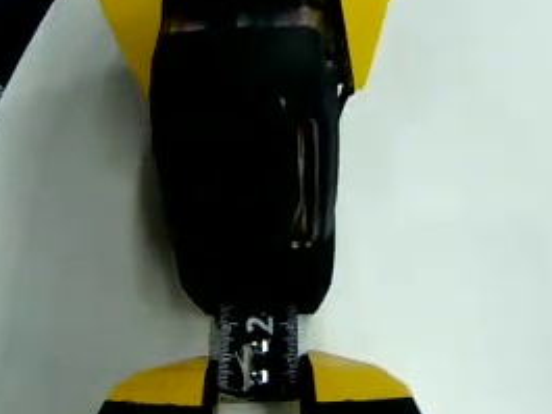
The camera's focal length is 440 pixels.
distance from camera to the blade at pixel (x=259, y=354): 119 mm
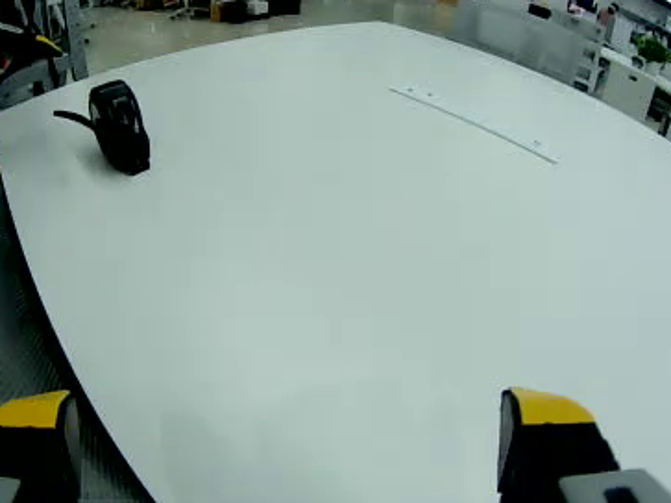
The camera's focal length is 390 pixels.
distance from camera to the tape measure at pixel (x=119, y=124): 328 mm
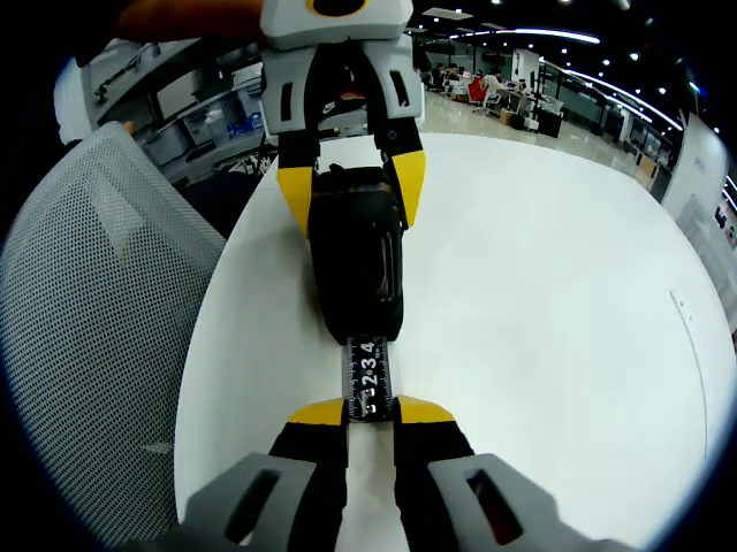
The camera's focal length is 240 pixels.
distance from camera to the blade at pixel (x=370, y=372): 127 mm
